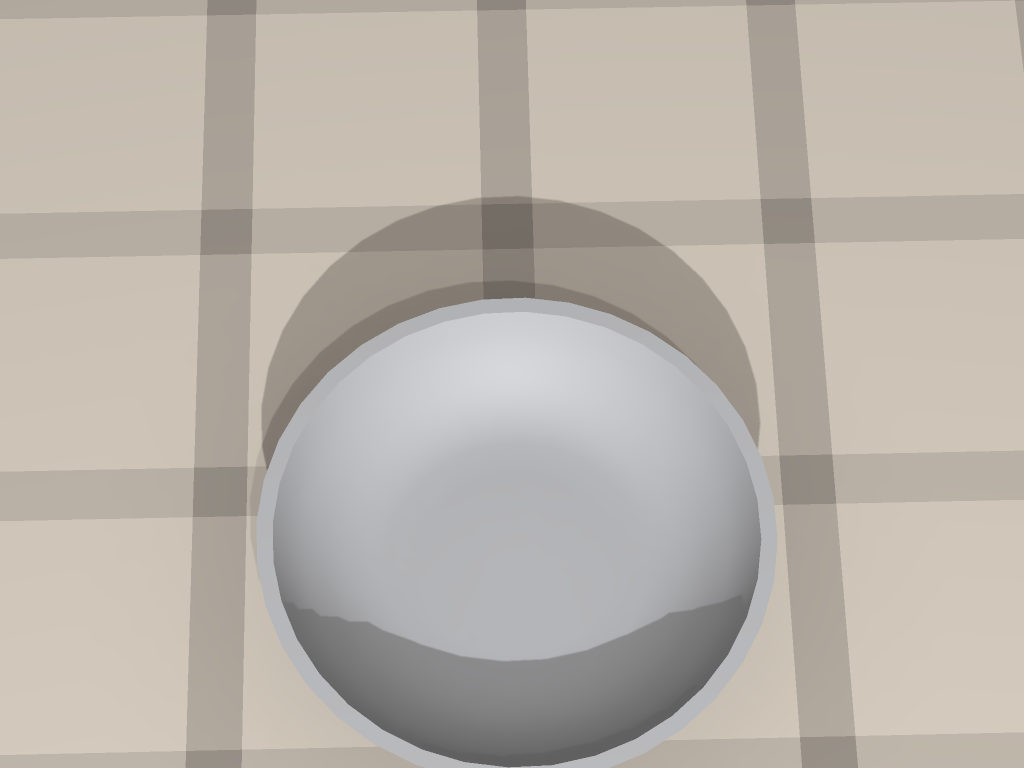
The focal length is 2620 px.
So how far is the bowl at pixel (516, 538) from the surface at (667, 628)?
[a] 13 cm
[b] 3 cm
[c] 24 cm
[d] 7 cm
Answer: b
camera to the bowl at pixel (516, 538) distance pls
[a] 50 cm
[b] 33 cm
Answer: a
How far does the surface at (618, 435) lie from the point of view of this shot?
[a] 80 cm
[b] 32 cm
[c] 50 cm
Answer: c
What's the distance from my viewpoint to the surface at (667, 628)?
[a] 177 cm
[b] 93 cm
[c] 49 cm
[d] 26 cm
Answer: c
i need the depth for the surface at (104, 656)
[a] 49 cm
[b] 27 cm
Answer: a
